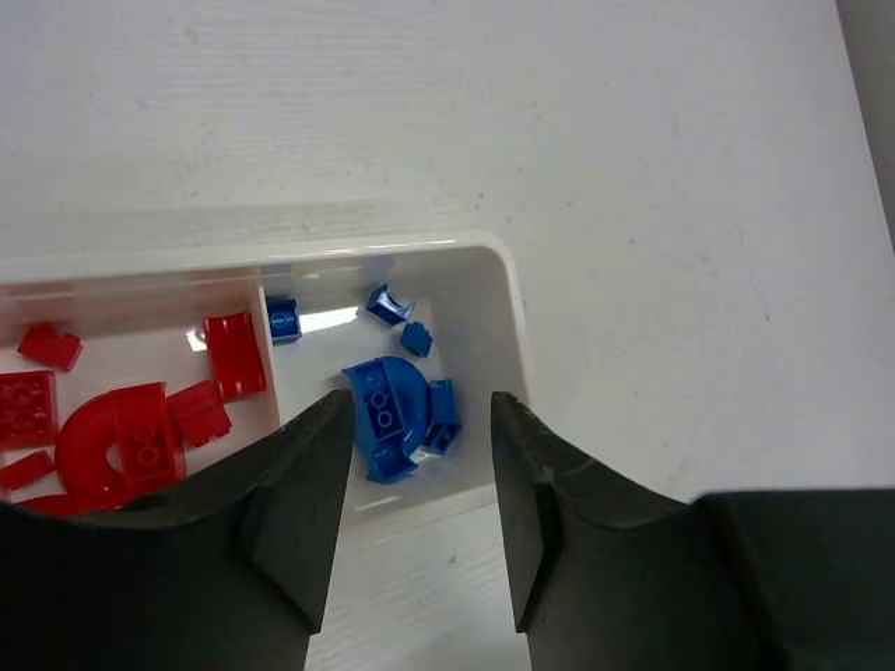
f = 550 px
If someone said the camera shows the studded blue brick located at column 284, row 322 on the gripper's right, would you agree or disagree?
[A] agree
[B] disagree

[B]

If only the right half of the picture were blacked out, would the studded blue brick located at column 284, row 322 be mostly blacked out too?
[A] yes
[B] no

[B]

